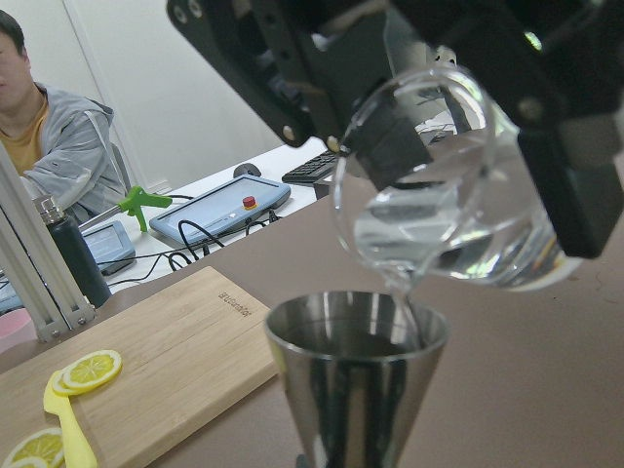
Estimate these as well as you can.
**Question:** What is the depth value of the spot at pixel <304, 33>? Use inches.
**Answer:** About 4.6 inches from the camera.

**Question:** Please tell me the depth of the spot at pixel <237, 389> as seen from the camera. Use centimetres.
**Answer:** Around 42.3 centimetres.

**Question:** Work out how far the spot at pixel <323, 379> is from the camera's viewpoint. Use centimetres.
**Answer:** Estimated at 10.0 centimetres.

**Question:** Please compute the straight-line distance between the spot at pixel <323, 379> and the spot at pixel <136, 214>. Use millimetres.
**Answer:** It's about 1068 millimetres.

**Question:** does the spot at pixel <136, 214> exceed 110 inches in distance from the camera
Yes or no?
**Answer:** no

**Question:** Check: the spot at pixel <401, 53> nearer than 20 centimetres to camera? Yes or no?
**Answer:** yes

